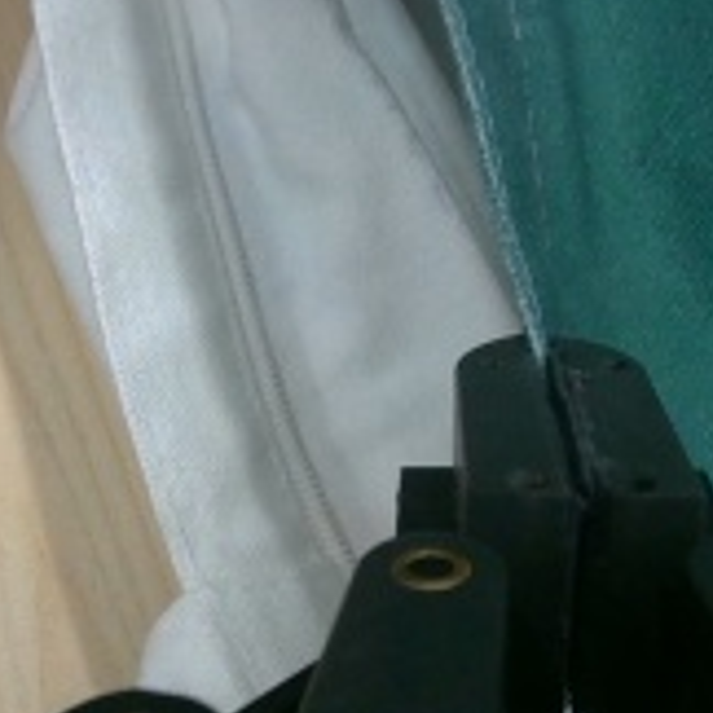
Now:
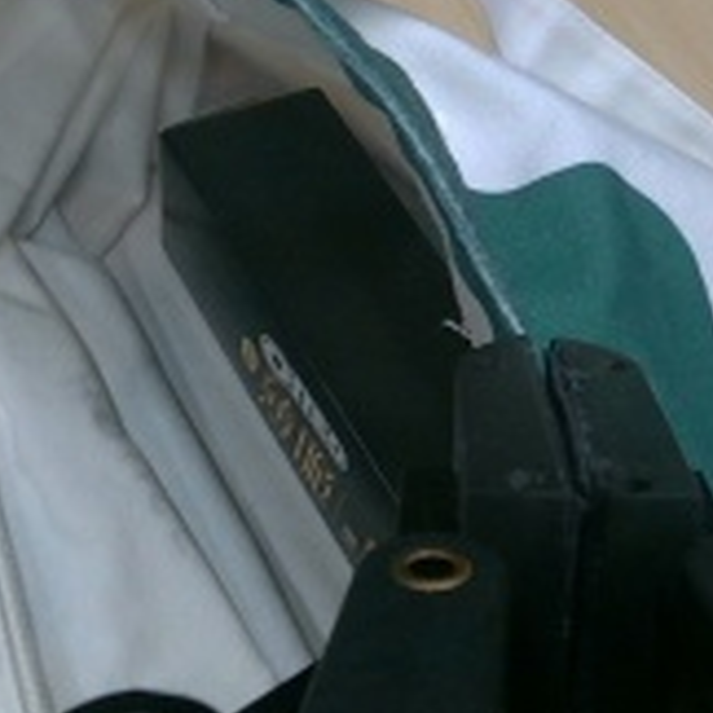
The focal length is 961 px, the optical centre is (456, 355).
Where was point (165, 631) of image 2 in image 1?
[417, 308]
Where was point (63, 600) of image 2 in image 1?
[292, 249]
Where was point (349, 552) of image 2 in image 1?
hidden
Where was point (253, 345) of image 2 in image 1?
out of view
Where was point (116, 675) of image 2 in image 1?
[357, 353]
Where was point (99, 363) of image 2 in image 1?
out of view
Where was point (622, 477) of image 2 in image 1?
on the gripper
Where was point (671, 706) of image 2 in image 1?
on the gripper
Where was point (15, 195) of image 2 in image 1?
out of view
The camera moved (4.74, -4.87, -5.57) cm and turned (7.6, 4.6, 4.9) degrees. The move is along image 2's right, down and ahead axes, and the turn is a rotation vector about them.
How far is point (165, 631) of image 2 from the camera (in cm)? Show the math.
In image 1: (417, 308)
Lens distortion: small
With the camera's turn undone = (417, 308) rotated by (-7.6, -4.6, -4.9) degrees = (341, 443)
Shift in y = 443 - 631 = -188 px
Pixels from centre = 443 - 355 = 88 px
Depth = (focal length · move down - pixels from centre · move ahead) / shift = (961 · (-4.87) - 88 · (-5.57)) / (-188) = (-4680.07 - (-490.16)) / (-188) = -4189.91 / (-188) = 22.3 cm
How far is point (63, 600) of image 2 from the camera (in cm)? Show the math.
In image 1: (292, 249)
Lens distortion: small
With the camera's turn undone = (292, 249) rotated by (-7.6, -4.6, -4.9) degrees = (209, 394)
Shift in y = 394 - 600 = -206 px
Pixels from centre = 394 - 355 = 39 px
Depth = (focal length · move down - pixels from centre · move ahead) / shift = (961 · (-4.87) - 39 · (-5.57)) / (-206) = (-4680.07 - (-217.23)) / (-206) = -4462.84 / (-206) = 21.7 cm
